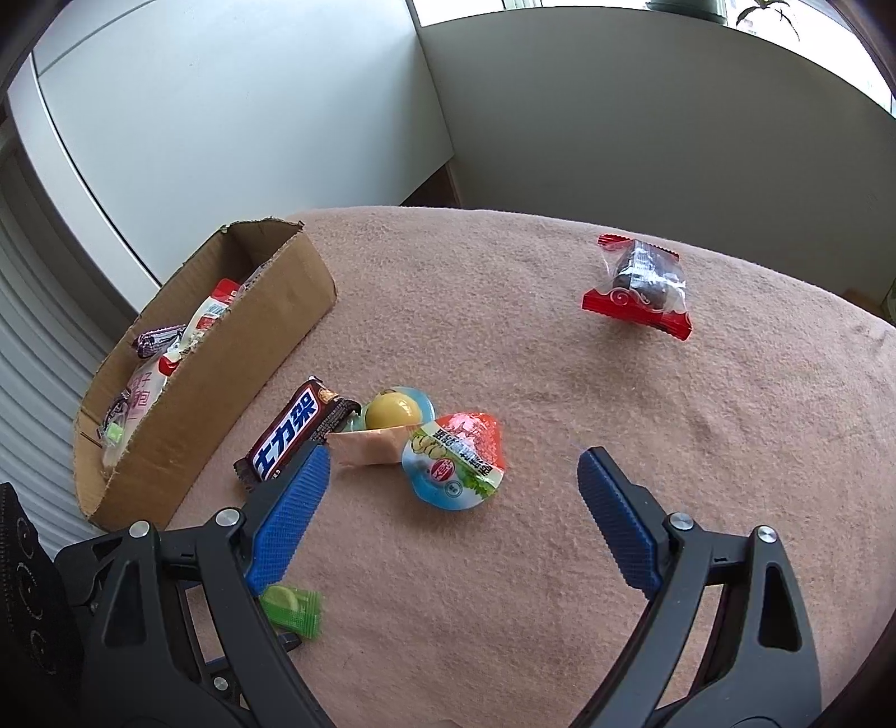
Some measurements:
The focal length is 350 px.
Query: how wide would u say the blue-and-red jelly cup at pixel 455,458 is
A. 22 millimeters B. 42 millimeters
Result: B. 42 millimeters
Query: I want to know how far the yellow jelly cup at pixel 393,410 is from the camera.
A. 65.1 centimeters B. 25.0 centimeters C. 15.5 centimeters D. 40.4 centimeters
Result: C. 15.5 centimeters
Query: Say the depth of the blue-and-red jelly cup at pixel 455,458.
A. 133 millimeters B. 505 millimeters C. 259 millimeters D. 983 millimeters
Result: A. 133 millimeters
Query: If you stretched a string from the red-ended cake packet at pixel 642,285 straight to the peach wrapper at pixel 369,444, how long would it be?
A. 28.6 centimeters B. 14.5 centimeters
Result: B. 14.5 centimeters
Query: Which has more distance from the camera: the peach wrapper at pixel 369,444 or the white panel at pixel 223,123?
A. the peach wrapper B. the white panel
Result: B. the white panel
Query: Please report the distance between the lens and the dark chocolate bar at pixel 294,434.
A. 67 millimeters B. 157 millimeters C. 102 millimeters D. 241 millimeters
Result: B. 157 millimeters
